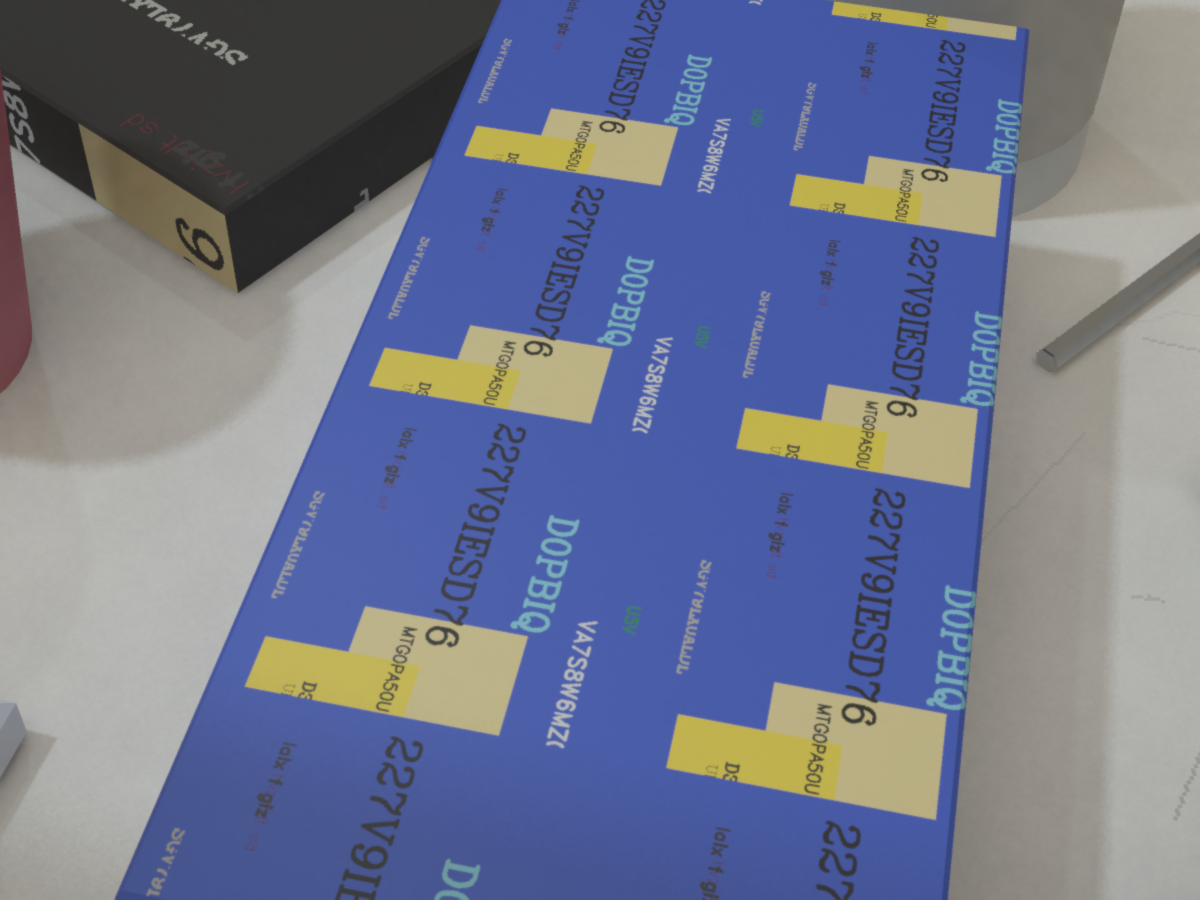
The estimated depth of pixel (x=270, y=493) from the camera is 33.0 centimeters.
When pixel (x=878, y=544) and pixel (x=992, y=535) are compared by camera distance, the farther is pixel (x=992, y=535).
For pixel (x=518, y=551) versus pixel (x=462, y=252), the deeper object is pixel (x=462, y=252).
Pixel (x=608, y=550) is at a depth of 24.6 centimeters.
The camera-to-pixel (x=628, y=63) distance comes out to 31.9 centimeters.
